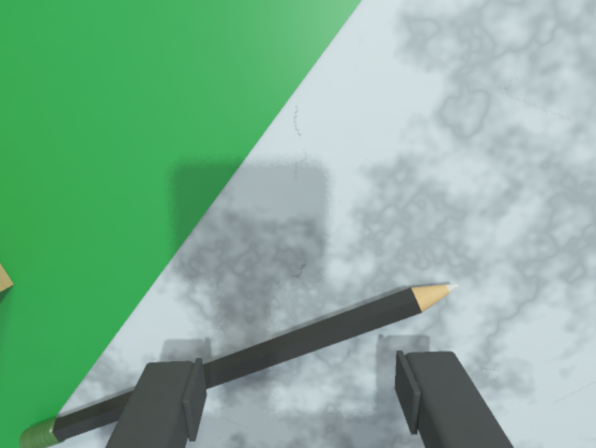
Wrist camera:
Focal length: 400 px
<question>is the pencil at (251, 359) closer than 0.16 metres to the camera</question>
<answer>Yes.</answer>
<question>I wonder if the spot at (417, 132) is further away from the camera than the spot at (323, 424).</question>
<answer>No.</answer>
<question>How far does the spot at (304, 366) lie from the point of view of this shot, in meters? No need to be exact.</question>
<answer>From the viewpoint of this photo, the spot at (304, 366) is 0.12 metres away.</answer>
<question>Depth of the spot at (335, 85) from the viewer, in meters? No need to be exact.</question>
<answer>From the viewpoint of this photo, the spot at (335, 85) is 0.10 metres away.</answer>
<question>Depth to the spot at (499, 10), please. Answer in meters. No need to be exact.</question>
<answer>From where the picture was taken, the spot at (499, 10) is about 0.10 metres away.</answer>
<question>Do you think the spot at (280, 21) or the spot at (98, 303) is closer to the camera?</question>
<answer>Between the spot at (280, 21) and the spot at (98, 303), the one that comes first in depth is the spot at (280, 21).</answer>
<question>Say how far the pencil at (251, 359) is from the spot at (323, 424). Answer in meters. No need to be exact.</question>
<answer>The pencil at (251, 359) and the spot at (323, 424) sit about 0.04 metres from each other.</answer>
